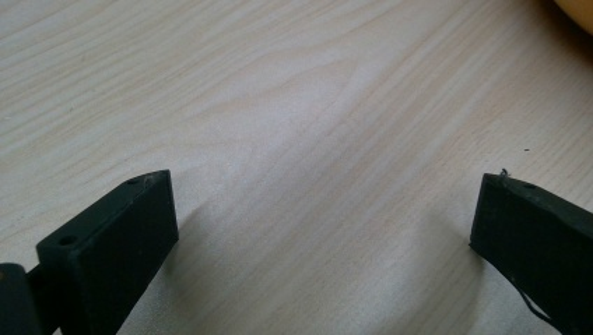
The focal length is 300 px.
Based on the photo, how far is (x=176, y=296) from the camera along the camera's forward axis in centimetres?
9.2

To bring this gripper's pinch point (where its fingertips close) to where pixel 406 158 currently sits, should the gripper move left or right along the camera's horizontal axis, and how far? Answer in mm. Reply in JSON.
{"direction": "right", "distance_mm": 31}

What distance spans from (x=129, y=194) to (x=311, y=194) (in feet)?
0.186

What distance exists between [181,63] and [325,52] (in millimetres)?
63

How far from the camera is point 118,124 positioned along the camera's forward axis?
0.118m

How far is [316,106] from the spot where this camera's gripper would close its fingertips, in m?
0.033

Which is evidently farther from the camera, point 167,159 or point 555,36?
point 555,36

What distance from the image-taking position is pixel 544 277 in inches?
2.57

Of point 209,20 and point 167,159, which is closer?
point 167,159

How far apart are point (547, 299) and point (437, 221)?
39mm

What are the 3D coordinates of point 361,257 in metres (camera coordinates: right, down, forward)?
(0.021, 0.029, 0.097)

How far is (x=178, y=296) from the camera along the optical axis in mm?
92

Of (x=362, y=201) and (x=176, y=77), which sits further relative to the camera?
(x=176, y=77)

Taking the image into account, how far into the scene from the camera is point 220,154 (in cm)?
11.3

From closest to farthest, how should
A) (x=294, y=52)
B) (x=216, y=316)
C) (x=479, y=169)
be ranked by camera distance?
(x=216, y=316)
(x=479, y=169)
(x=294, y=52)

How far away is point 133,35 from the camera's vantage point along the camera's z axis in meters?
0.139

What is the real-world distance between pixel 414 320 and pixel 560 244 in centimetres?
4.4

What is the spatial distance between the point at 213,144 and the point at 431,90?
0.091 metres

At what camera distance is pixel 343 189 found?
0.349ft

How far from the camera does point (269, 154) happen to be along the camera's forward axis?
0.112m

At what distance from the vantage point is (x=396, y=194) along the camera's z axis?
10.6cm

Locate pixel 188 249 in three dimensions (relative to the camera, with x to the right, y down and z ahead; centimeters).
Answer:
(-3.5, 2.6, 9.8)

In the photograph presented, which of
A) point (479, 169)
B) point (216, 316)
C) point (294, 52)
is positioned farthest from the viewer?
point (294, 52)

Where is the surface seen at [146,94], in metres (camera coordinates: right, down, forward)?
(-0.062, -0.030, 0.125)

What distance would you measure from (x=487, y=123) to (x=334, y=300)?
0.294 feet

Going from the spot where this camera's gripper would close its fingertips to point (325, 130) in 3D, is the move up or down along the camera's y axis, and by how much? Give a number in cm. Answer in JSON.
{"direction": "up", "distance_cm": 2.2}

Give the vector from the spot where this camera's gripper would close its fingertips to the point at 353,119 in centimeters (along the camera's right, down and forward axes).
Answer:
(1.3, -2.6, 0.6)
